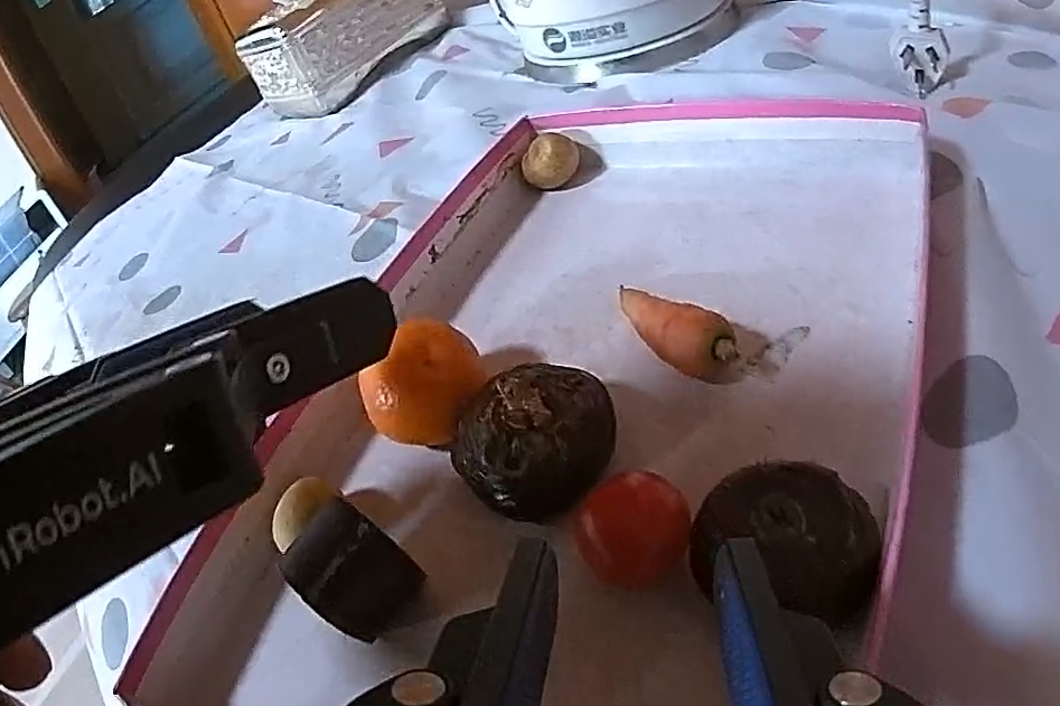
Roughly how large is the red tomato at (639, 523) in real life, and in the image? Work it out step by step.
True size ≈ 2.9 cm
Endpoints: (592, 571), (676, 487)
Apparent size = √((676 − 592)² + (571 − 487)²) = 119 px
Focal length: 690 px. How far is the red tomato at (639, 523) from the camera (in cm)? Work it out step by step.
Depth = focal length × true size ÷ apparent size = 690 × 2.9 ÷ 119 = 16.8 cm
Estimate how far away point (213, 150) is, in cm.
57.8
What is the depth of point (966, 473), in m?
0.163
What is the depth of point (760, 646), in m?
0.088
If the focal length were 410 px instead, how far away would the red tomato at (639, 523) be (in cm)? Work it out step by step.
Depth = focal length × true size ÷ apparent size = 410 × 2.9 ÷ 119 = 10.0 cm
